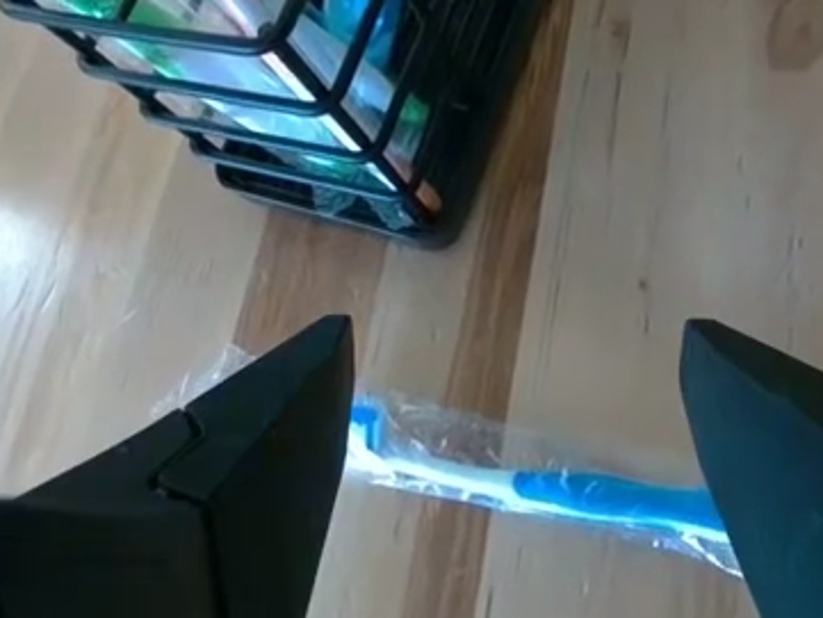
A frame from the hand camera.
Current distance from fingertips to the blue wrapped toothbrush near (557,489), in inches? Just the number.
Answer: 3.1
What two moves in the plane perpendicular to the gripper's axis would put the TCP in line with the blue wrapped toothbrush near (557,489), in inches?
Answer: right by 0.6, down by 2.4
